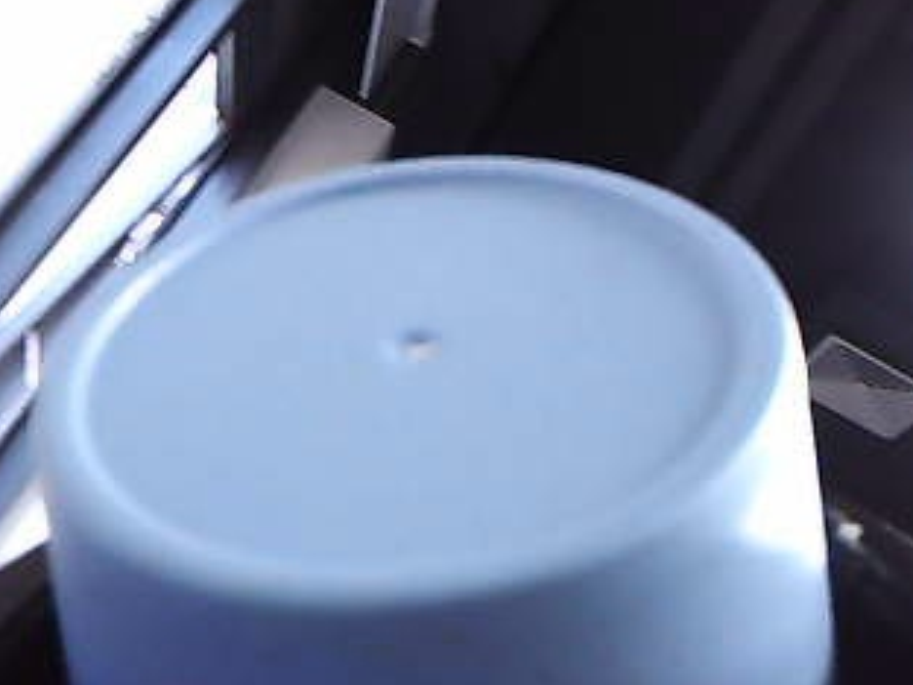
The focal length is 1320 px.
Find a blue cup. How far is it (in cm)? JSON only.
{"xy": [431, 563], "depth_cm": 8.1}
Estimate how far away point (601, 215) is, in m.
0.11
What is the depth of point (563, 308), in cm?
9.9
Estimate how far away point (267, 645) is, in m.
0.08
